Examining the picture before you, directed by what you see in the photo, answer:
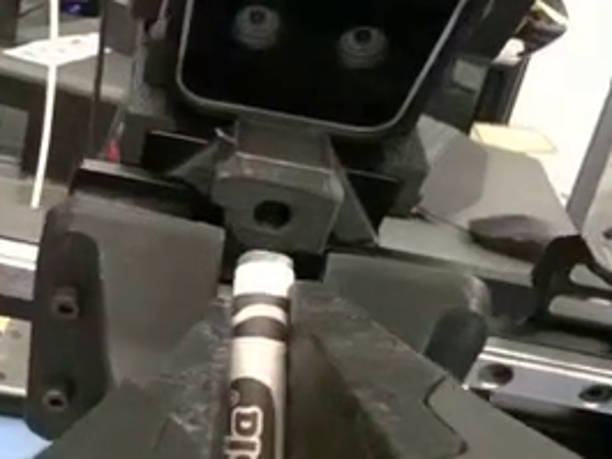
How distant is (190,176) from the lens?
13.8 cm

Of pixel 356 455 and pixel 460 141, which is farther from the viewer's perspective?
pixel 460 141

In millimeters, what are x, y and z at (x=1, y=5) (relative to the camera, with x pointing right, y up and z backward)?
(-373, 276, -857)

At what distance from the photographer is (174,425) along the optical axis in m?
0.064

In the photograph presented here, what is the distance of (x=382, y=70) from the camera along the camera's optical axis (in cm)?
13.8

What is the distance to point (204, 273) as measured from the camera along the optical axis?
12.2 cm

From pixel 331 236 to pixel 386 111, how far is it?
26 mm

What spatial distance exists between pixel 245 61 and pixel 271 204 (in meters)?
0.026

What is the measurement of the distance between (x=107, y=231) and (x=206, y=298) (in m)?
0.019

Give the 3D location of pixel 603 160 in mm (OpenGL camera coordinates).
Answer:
(423, 104, -1181)

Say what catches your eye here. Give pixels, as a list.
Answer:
- grey crayon (243, 397)

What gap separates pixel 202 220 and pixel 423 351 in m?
0.044

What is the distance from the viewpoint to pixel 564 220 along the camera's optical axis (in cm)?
99.8

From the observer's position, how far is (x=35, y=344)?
5.01 inches

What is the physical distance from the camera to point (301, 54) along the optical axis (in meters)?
0.134

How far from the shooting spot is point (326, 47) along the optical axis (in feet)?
0.436

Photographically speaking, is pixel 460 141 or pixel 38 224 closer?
pixel 38 224
